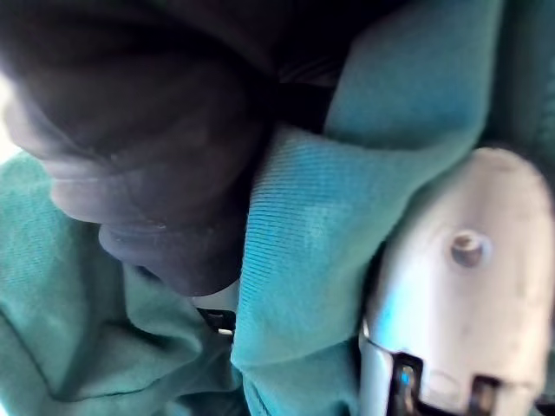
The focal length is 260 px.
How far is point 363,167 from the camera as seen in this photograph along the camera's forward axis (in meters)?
0.038

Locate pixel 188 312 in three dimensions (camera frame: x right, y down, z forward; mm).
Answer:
(-26, 29, 83)

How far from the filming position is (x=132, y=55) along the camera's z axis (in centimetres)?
3.6

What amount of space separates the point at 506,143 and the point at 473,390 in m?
0.035

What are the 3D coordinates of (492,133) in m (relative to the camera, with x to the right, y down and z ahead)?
(0.033, -0.013, 0.039)

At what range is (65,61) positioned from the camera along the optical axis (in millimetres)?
33

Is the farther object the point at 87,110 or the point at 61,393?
the point at 61,393

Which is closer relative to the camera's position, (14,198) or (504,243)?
(504,243)

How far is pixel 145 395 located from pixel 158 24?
0.332ft

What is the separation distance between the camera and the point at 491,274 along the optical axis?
1.36 inches

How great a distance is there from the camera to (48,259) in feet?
0.232

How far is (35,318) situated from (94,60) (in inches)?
2.93

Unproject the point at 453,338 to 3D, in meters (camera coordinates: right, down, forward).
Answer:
(0.025, 0.016, 0.036)

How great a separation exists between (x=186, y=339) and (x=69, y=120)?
0.237 ft

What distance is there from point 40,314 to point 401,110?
0.100 meters

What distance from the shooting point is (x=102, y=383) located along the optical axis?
81 millimetres

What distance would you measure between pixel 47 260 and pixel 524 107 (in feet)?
0.349

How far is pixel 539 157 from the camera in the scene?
0.120 ft

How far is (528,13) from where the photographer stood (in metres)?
0.033

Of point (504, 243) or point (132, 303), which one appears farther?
point (132, 303)

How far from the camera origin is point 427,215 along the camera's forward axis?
3.9cm
